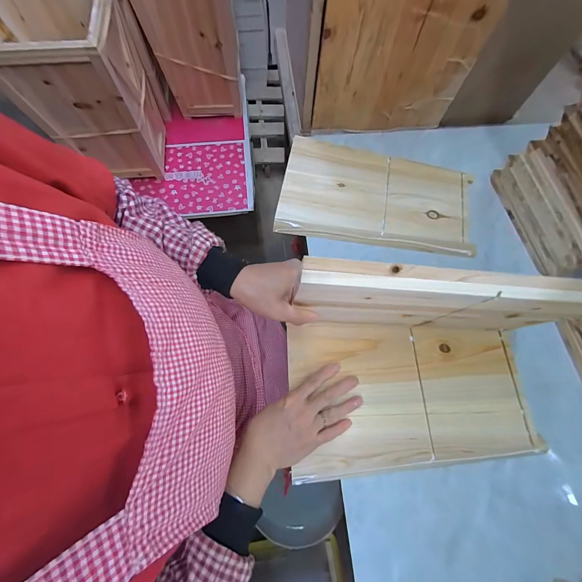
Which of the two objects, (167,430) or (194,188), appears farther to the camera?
(194,188)

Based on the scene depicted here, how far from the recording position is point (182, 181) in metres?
0.888

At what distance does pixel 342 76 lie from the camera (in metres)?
0.502

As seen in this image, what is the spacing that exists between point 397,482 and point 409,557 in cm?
8.8

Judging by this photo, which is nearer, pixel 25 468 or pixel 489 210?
pixel 25 468

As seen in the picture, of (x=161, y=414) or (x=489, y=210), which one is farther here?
(x=489, y=210)

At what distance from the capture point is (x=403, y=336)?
442mm

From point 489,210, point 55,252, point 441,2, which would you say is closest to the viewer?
point 55,252

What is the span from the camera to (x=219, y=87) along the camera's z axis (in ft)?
2.892

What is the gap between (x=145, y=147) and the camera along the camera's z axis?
0.758 meters

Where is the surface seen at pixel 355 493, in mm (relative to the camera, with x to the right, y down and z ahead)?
(90, 285, 387)

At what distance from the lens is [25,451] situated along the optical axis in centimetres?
13.2

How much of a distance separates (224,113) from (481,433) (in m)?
1.126

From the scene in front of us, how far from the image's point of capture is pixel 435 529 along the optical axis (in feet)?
1.240

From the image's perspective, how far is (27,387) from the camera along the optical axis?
137mm

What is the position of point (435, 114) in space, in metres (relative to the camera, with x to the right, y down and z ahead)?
(0.312, -0.380, 0.594)

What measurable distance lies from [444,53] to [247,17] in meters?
1.124

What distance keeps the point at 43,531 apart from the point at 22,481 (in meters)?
0.028

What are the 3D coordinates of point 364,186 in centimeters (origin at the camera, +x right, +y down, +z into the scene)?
(14.4, -20.5, 54.0)

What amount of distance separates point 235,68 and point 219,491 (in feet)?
3.401

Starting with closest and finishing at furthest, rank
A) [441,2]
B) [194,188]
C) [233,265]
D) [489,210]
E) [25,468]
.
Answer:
[25,468] → [233,265] → [441,2] → [489,210] → [194,188]

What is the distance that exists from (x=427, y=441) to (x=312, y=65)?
64.4 centimetres

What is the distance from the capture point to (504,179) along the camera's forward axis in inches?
21.57
